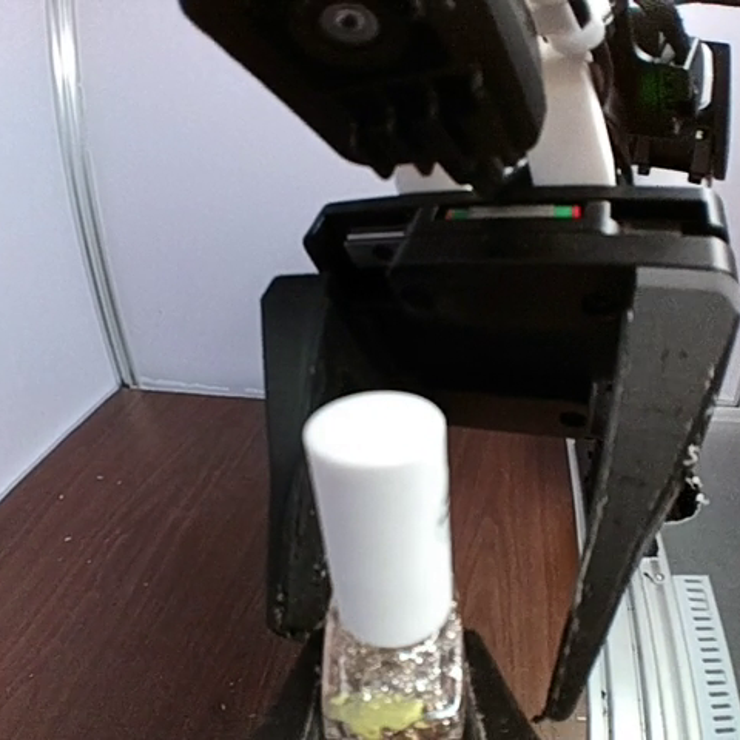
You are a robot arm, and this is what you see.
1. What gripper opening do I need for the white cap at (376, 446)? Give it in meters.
Probably around 0.015 meters.
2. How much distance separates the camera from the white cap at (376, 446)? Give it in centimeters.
Close to 5.2 centimeters.
